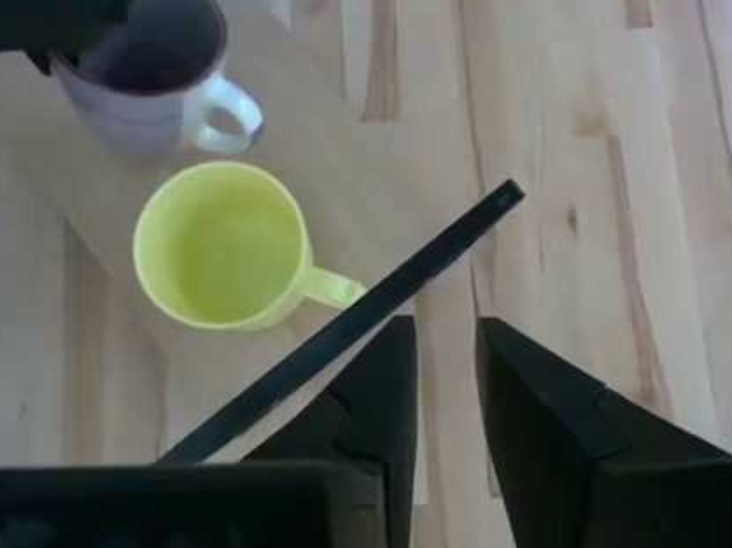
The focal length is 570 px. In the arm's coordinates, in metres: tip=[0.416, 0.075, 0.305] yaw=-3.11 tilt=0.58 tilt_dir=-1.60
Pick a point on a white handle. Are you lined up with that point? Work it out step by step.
White handle: at (225, 112)
Going straight down, the gripper lands at: (405, 364)
Gap right in the image: about -0.108 m
Gap up in the image: about 0.138 m
Image right, in the arm's axes = (cos(yaw), sin(yaw)) = (cos(-3.11), sin(-3.11)) = (-1.000, -0.032)
Image up, in the arm's axes = (-sin(yaw), cos(yaw)) = (0.032, -1.000)
Move = gap right * image right + gap up * image up = -0.108 * (-1.000, -0.032) + 0.138 * (0.032, -1.000) = (0.112, -0.135) m
New position = tip + move = (0.416, 0.075) + (0.112, -0.135) = (0.528, -0.060) m
Length of the move = sqrt(0.112^2 + (-0.135)^2) = 0.175 m
Lined up (within 0.02 m)? 0.175 >= 0.02, so no
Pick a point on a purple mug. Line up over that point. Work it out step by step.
Purple mug: at (147, 70)
Going straight down, the gripper lands at: (405, 364)
Gap right in the image: about -0.164 m
Gap up in the image: about 0.175 m
Image right, in the arm's axes = (cos(yaw), sin(yaw)) = (cos(-3.11), sin(-3.11)) = (-1.000, -0.032)
Image up, in the arm's axes = (-sin(yaw), cos(yaw)) = (0.032, -1.000)
Move = gap right * image right + gap up * image up = -0.164 * (-1.000, -0.032) + 0.175 * (0.032, -1.000) = (0.170, -0.170) m
New position = tip + move = (0.416, 0.075) + (0.170, -0.170) = (0.586, -0.095) m
Length of the move = sqrt(0.170^2 + (-0.170)^2) = 0.240 m
Lined up before the move (within 0.02 m)? 0.240 >= 0.02, so no
